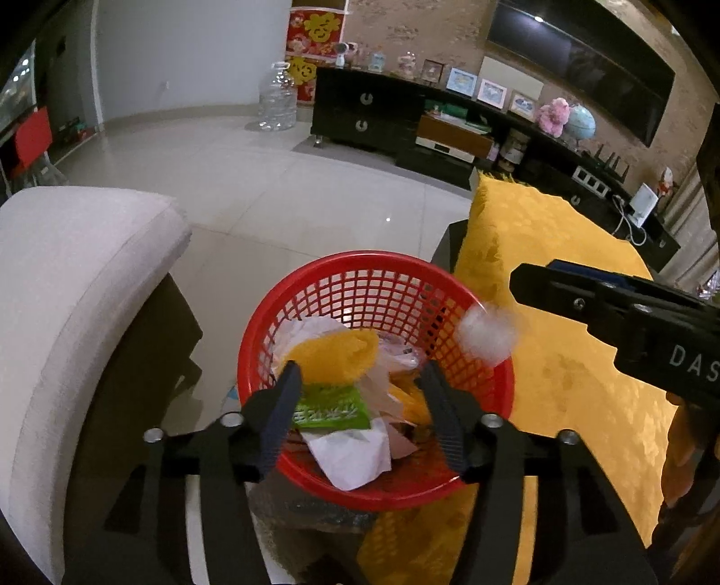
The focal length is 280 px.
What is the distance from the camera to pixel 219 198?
87.4 centimetres

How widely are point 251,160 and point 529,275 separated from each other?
1.256m

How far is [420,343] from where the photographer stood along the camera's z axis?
26.8cm

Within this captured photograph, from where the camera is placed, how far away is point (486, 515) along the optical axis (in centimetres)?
4.1

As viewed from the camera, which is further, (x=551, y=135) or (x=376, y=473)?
(x=551, y=135)

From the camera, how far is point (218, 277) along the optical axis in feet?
2.197

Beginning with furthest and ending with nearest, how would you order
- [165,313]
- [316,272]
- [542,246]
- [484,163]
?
[484,163], [542,246], [165,313], [316,272]

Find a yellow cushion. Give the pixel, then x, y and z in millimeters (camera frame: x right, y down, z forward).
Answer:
(562, 360), at (201, 60, 218)

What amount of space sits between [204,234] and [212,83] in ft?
4.919

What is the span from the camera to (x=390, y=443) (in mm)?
188

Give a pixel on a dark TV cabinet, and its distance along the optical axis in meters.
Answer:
(373, 112), 0.992 meters

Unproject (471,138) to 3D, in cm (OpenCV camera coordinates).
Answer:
(49.4, -71.1, 101.4)

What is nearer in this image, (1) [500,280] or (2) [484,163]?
(1) [500,280]

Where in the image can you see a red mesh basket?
(382, 279)

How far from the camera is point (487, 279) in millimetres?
288

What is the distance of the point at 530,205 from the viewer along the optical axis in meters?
0.397

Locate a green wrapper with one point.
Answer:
(330, 407)

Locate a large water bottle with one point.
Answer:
[278,96]

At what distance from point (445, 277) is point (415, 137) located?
1105mm

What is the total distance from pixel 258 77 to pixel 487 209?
1762 millimetres

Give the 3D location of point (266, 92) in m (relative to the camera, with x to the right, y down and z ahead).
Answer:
(-0.506, -1.116, 1.136)

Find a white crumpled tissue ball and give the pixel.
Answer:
(488, 335)

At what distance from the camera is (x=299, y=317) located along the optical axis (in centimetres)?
23.5
